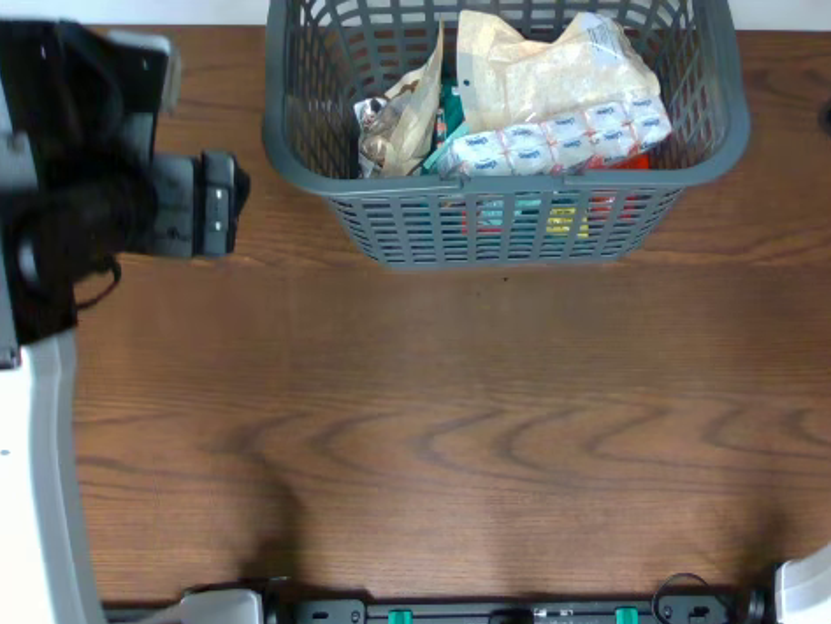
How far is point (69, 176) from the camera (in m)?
0.414
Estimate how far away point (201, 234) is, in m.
0.511
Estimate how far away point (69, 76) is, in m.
0.396
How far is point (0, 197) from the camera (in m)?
0.333
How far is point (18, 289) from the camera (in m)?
0.330
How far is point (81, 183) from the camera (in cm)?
41.7
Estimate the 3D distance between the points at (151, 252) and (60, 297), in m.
0.145
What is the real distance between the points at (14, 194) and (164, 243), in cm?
16.9
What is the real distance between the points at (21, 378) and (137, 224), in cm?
15.6
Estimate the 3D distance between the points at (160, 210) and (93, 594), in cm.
22.8
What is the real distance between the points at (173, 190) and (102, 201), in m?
0.070
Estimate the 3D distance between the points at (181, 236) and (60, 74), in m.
0.132
